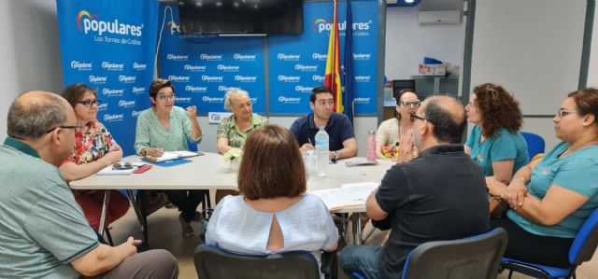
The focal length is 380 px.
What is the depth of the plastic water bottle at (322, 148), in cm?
255.1
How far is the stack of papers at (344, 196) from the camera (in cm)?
202.9
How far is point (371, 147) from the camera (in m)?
2.721
